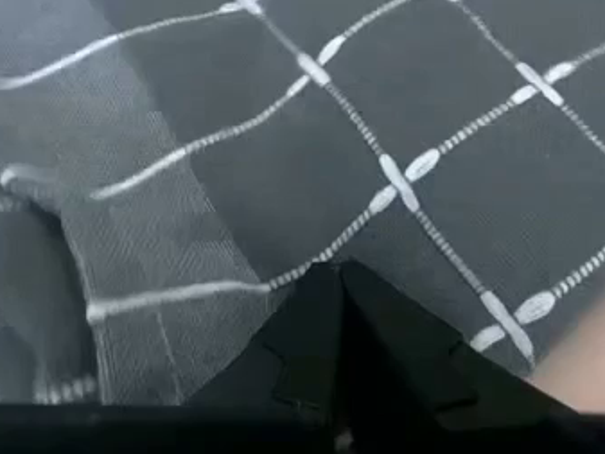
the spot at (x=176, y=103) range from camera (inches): 4.7
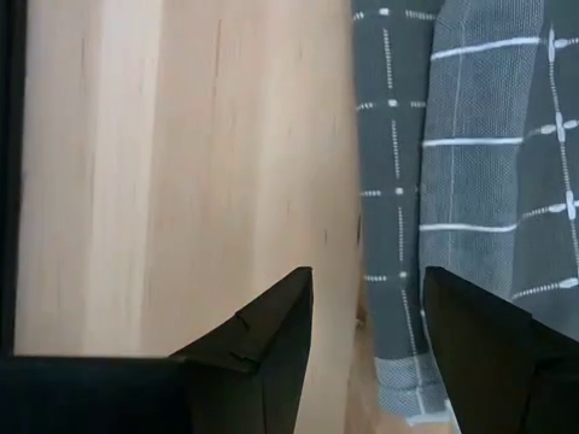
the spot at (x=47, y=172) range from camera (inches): 6.3
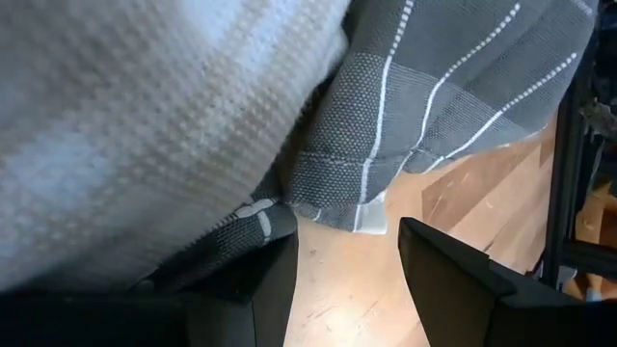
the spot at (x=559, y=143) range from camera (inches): 16.0
